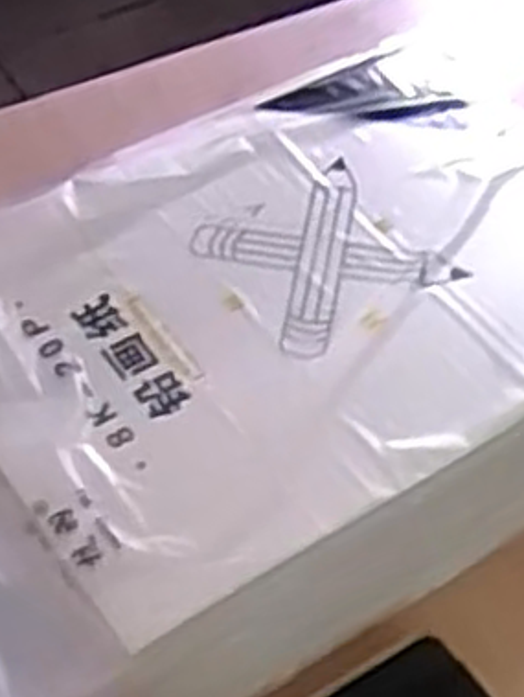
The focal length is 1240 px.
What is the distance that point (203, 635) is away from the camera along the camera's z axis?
53.4cm

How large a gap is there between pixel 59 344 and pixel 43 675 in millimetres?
179

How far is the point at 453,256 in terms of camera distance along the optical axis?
664mm

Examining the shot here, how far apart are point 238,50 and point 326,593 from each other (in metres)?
0.56

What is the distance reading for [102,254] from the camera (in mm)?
667

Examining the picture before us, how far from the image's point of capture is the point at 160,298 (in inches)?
25.52

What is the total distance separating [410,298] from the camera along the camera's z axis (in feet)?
2.11

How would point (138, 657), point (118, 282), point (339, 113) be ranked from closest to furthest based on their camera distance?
point (138, 657)
point (118, 282)
point (339, 113)

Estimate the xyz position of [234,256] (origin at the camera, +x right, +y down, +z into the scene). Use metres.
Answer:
(-0.015, -0.049, 0.674)

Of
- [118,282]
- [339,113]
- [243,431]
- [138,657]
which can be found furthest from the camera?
[339,113]

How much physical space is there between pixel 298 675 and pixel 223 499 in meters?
0.13

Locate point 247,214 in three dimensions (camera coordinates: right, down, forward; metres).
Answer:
(-0.008, -0.074, 0.690)

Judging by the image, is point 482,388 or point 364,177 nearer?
point 482,388

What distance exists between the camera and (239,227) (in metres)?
0.69

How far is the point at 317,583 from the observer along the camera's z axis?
570mm

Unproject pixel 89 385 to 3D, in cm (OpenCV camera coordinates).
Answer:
(-8.6, 1.8, 61.2)

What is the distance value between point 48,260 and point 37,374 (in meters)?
0.07

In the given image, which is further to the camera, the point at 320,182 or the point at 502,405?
the point at 320,182

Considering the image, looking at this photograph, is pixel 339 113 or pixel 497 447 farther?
pixel 339 113

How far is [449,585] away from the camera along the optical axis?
2.150 ft

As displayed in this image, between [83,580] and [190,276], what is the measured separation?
18.9cm

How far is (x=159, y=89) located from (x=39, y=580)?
21.91 inches

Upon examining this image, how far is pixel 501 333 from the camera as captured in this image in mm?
627
